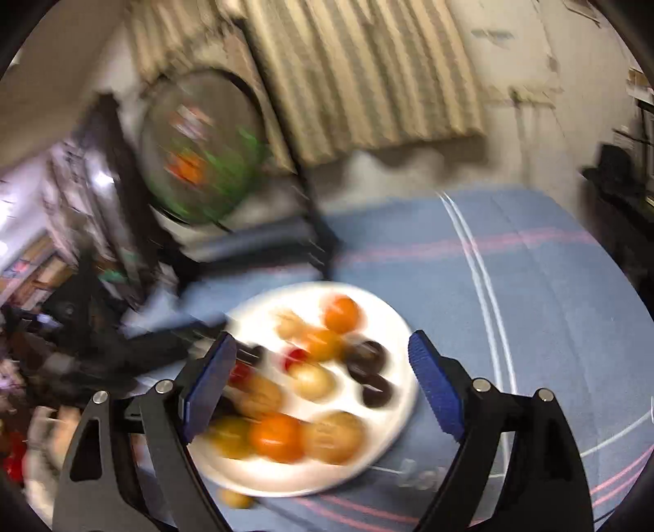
Prompt: What is the depth value of the surface at (x=251, y=460)?
a: 168 mm b: 659 mm c: 333 mm
Response: a

Prompt: how far the surface at (x=251, y=460) from the surface at (x=351, y=125)
a: 972 mm b: 1991 mm c: 4077 mm
Response: a

Prompt: how far past the surface at (x=345, y=359) is the surface at (x=274, y=154), depth-wise
a: 615 mm b: 347 mm c: 196 mm d: 1091 mm
Response: a

Prompt: how far is the surface at (x=205, y=74) from the surface at (x=288, y=316) in real life
a: 106 mm b: 200 mm c: 377 mm
Response: c

Prompt: How far away does the surface at (x=205, y=74) sit from the point where this was shot?
a: 566 mm b: 265 mm
Response: b

Prompt: In terms of depth, which comes first from the camera: the surface at (x=287, y=447) or the surface at (x=351, y=125)?
a: the surface at (x=287, y=447) b: the surface at (x=351, y=125)
Response: a

Prompt: Under 430 mm from the camera, the surface at (x=288, y=316)?
a: Yes b: No
Response: a

